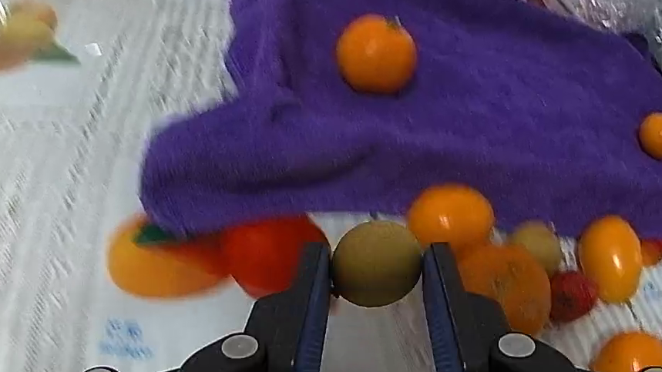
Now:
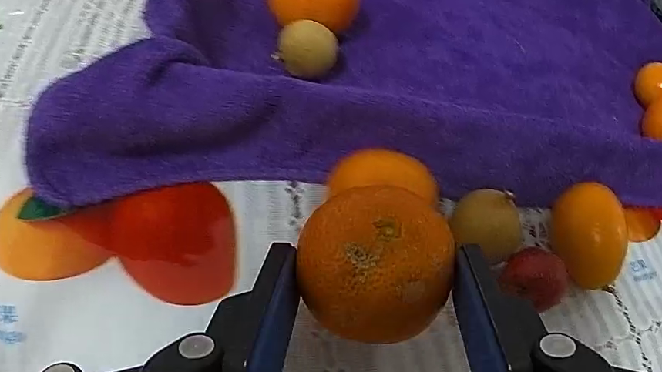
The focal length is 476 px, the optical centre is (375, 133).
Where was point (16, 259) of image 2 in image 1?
[136, 280]
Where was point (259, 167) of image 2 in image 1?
[346, 202]
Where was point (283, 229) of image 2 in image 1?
hidden
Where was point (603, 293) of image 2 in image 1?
[623, 309]
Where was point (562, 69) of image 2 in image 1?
[577, 121]
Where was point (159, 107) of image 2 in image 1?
[276, 149]
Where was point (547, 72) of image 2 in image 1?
[565, 123]
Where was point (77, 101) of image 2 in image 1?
[198, 139]
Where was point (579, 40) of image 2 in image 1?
[590, 94]
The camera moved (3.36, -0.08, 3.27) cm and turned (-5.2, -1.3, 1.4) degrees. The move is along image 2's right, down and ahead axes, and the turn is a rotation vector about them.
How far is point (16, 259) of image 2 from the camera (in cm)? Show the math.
Same point in image 1: (136, 280)
Lens distortion: too large to triangulate
Estimated depth ≈ 11.1 cm
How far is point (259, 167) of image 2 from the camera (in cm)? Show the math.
Same point in image 1: (346, 202)
Lens distortion: small
Without the rotation = (346, 202) rotated by (5.2, 1.3, -1.4) degrees = (358, 159)
Shift in x = 358 - 259 = 99 px
Pixels from centre = 358 - 375 = -17 px
Depth = (focal length * move right - pixels from centre * move ahead) / shift = (476 * 3.36 - (-17) * 3.27) / 99 = (1599.36 - (-55.59)) / 99 = 1654.95 / 99 = 16.7 cm
